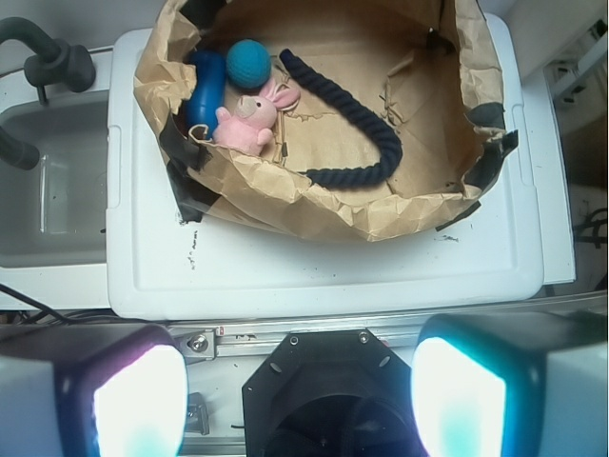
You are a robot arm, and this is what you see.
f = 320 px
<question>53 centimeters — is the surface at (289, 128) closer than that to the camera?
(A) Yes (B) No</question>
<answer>A</answer>
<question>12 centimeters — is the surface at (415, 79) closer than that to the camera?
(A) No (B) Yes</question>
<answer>A</answer>
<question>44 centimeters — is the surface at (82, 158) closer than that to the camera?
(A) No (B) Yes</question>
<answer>B</answer>
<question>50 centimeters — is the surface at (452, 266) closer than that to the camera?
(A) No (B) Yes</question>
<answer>B</answer>
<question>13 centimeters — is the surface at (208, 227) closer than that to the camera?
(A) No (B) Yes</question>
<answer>A</answer>
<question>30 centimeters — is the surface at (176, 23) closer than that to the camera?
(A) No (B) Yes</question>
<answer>B</answer>
